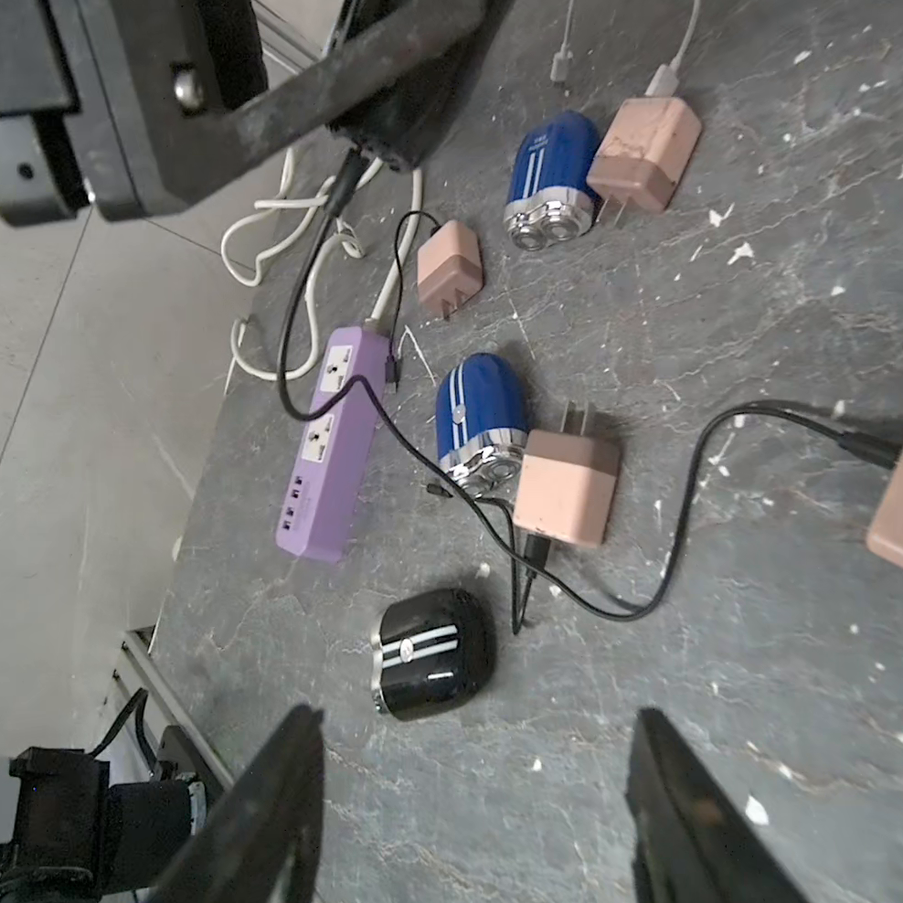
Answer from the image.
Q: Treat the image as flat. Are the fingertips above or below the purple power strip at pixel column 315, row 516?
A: below
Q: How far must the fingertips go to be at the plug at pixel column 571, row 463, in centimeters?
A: 19 centimeters
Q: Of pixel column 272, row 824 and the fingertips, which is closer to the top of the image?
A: the fingertips
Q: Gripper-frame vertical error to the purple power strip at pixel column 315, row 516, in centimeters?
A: 18 centimeters down
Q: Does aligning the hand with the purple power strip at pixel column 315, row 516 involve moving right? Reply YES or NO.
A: NO
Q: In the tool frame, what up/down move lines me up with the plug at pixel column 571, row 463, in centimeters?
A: 7 centimeters down
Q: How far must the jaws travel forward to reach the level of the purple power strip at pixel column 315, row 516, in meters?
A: 0.28 meters
